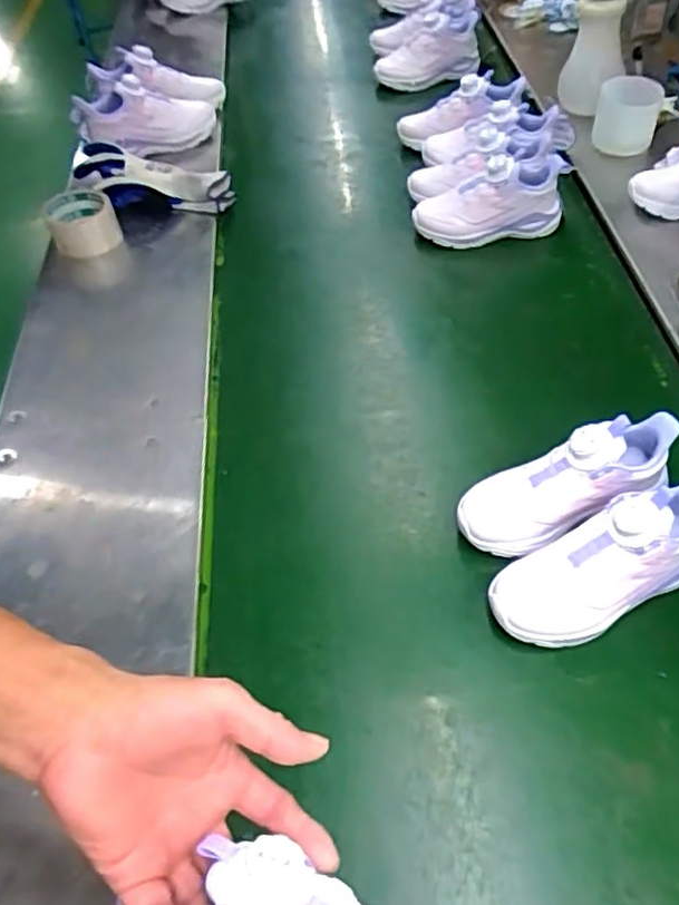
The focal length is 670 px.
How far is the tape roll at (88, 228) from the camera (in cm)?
97.5
